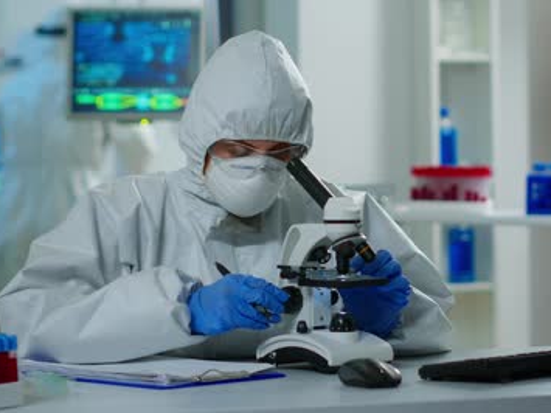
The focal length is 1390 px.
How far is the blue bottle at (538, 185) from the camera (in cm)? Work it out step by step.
Endpoints: (537, 161), (536, 214)
Real size ≈ 16.2 cm
Size in the image = sqrt((537 - 536)^2 + (214 - 161)^2) = 53 px
Depth = focal length * real size / size in the image = 1390 * 16.2 / 53 = 424.9 cm
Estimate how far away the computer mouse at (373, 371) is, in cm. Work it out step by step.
Endpoints: (337, 373), (401, 373)
Real size ≈ 9.3 cm
Size in the image = 401 - 337 = 64 px
Depth = focal length * real size / size in the image = 1390 * 9.3 / 64 = 202.0 cm
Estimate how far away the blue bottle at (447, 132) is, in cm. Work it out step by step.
Endpoints: (447, 107), (448, 165)
Real size ≈ 20.2 cm
Size in the image = sqrt((448 - 447)^2 + (165 - 107)^2) = 58 px
Depth = focal length * real size / size in the image = 1390 * 20.2 / 58 = 484.1 cm
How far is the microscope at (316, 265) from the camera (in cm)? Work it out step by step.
Endpoints: (303, 161), (268, 363)
Real size ≈ 32.3 cm
Size in the image = sqrt((303 - 268)^2 + (363 - 161)^2) = 205 px
Depth = focal length * real size / size in the image = 1390 * 32.3 / 205 = 219.0 cm
